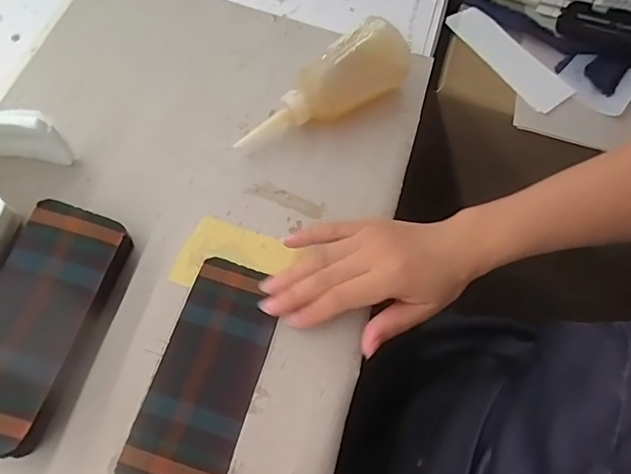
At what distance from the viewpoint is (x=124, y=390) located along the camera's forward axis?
13.86 inches

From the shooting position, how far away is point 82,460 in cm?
33.5

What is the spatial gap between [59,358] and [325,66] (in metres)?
0.299

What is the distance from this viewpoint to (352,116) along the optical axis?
1.439 ft

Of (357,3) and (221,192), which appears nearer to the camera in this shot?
(221,192)

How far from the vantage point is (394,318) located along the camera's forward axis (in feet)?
1.176

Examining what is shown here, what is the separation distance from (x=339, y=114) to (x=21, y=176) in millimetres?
278

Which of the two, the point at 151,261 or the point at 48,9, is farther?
the point at 48,9

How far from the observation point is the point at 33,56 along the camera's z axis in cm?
44.3

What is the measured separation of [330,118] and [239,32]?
14.8 cm

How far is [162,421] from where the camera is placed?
34.8 cm

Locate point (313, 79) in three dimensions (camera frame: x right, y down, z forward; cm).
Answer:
(-0.2, -13.4, 40.5)

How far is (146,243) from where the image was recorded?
0.392 m

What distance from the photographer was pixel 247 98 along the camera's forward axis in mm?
452

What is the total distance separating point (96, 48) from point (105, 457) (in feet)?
1.181

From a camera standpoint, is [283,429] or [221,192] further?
[221,192]

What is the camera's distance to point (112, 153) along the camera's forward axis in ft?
1.372

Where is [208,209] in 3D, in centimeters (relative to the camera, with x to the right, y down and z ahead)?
(-9.1, -2.3, 40.8)

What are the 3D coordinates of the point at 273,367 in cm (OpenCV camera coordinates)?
(-3.2, 9.6, 37.0)

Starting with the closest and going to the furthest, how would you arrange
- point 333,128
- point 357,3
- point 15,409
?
1. point 15,409
2. point 333,128
3. point 357,3

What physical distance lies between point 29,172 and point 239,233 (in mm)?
188

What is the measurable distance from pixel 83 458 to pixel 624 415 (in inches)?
12.88

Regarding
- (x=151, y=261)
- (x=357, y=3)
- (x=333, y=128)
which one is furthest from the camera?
(x=357, y=3)
